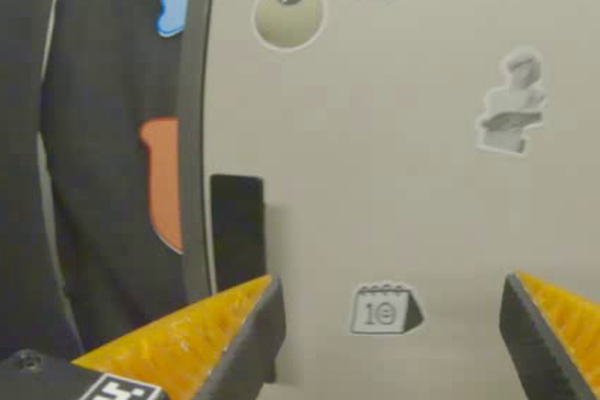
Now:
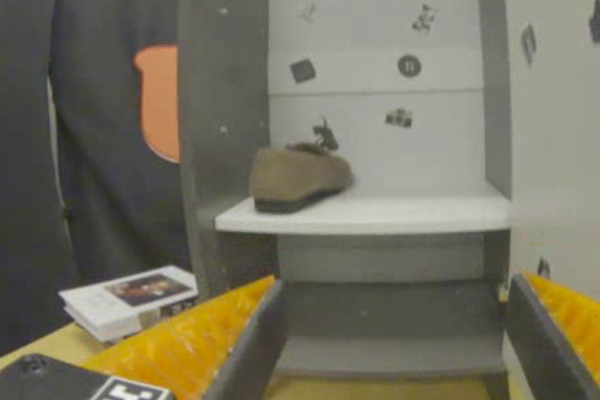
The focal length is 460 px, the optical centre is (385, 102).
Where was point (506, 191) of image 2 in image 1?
hidden
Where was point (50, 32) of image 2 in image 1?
[47, 79]
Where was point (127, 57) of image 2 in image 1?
[132, 125]
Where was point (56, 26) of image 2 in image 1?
[53, 73]
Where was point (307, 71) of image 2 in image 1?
hidden
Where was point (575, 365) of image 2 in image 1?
on the gripper
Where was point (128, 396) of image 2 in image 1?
on the gripper
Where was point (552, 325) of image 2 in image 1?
on the gripper
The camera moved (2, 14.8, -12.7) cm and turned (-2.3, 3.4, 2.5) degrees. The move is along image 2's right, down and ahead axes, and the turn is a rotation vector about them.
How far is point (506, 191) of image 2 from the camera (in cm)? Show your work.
In image 1: hidden, so can't triangulate
Depth by eye ~ 57.3 cm
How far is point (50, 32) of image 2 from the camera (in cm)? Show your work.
In image 1: (47, 79)
Lens distortion: too large to triangulate
Depth by eye ~ 92.6 cm
